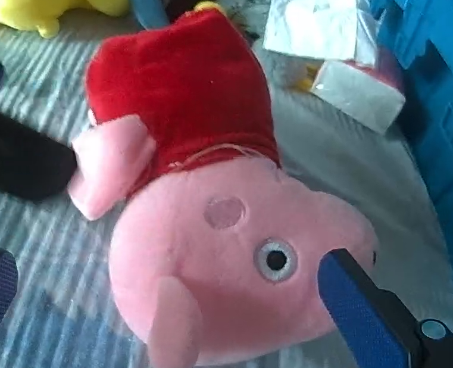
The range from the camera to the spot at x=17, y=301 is 122 millimetres.
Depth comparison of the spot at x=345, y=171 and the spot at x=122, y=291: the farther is the spot at x=345, y=171.
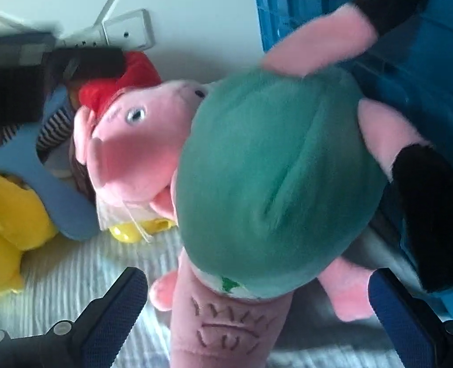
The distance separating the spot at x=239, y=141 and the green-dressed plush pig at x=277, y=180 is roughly 17 millimetres.
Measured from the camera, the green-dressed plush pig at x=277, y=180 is 72 millimetres away.
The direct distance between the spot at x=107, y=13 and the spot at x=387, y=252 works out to 580 millimetres.
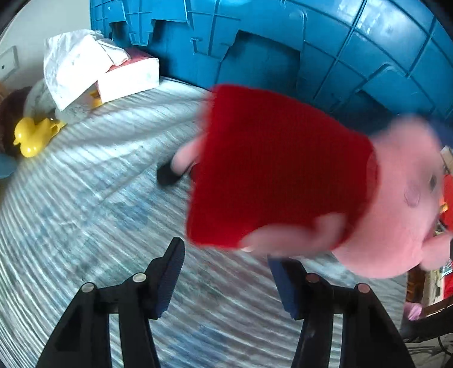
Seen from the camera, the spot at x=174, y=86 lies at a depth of 239 millimetres.
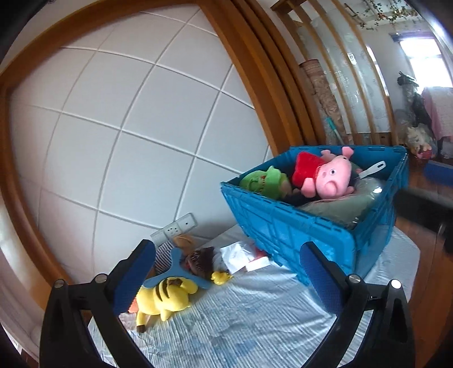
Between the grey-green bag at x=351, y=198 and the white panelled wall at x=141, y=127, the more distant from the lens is the white panelled wall.
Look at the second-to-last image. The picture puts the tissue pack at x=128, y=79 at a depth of 184 millimetres.
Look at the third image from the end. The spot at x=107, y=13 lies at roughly 417 millimetres from the camera.
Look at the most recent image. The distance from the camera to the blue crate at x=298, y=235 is 297 millimetres.
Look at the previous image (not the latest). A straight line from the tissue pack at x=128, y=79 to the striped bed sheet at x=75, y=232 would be 189 millimetres long.
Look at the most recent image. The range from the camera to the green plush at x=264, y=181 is 596 millimetres.
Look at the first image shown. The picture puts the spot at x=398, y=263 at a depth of 196 millimetres.
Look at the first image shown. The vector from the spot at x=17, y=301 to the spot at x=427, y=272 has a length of 218 millimetres.
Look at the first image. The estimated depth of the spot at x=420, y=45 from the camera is 292 millimetres.
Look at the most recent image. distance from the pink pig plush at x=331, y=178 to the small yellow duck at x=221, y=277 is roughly 496 millimetres
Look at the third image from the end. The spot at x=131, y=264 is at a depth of 232 millimetres.
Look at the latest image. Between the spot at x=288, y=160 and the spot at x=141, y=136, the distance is 725 millimetres.
